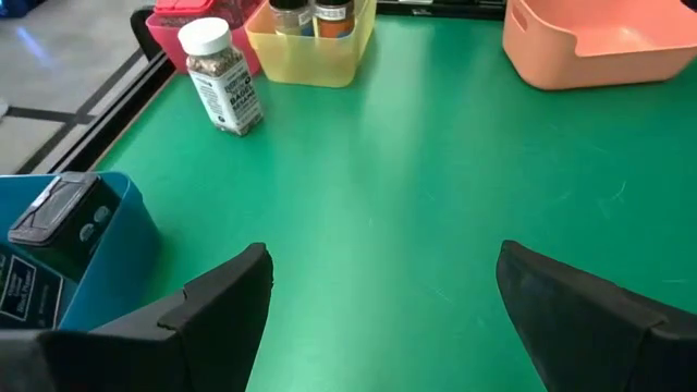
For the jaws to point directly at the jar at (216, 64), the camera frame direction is up.
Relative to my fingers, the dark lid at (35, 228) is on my left.
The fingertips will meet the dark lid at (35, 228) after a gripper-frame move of 0.208 m left, 0.036 m down and 0.101 m forward.
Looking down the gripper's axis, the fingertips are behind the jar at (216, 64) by 0.246 m.
